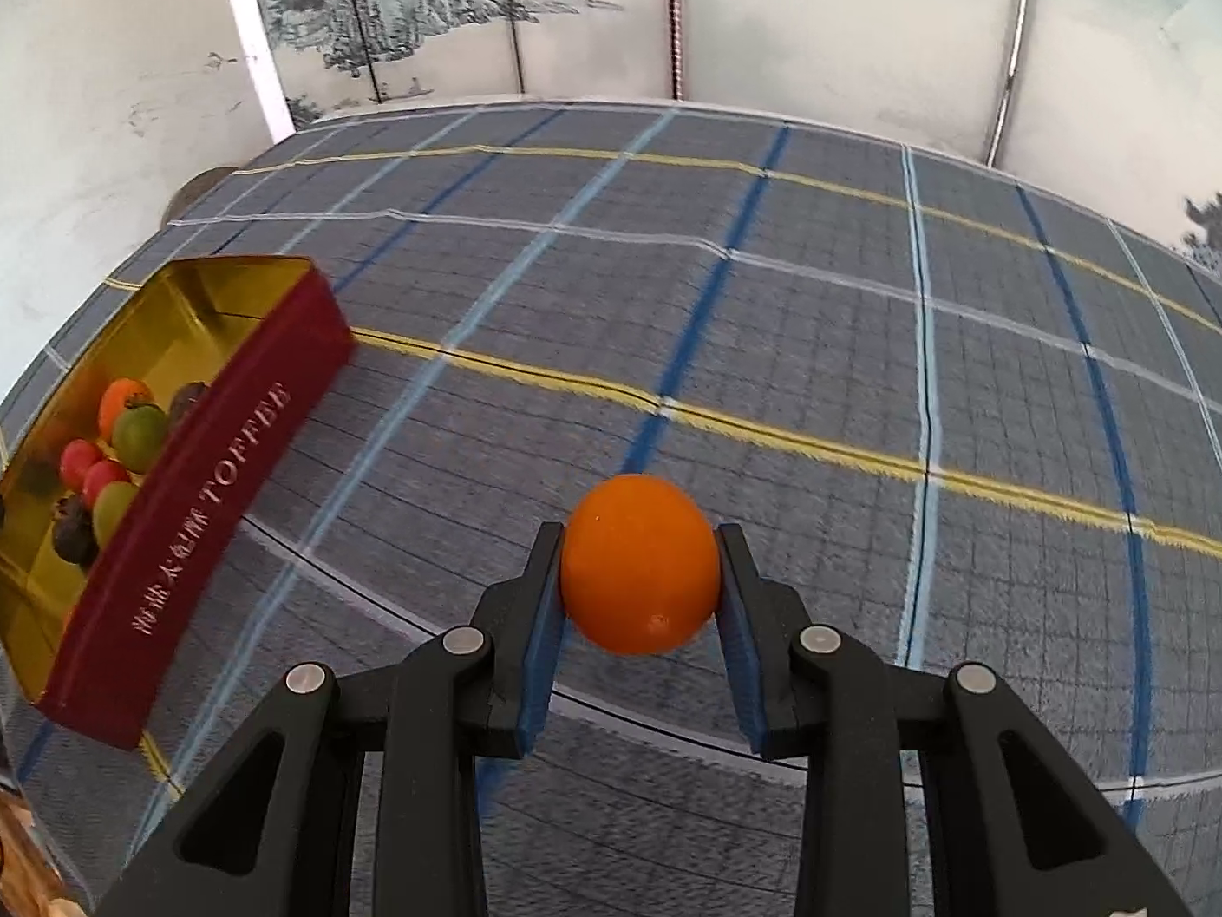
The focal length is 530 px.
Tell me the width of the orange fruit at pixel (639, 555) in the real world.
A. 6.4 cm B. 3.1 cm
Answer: B.
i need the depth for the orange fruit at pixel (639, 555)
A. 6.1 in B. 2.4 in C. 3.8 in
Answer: C.
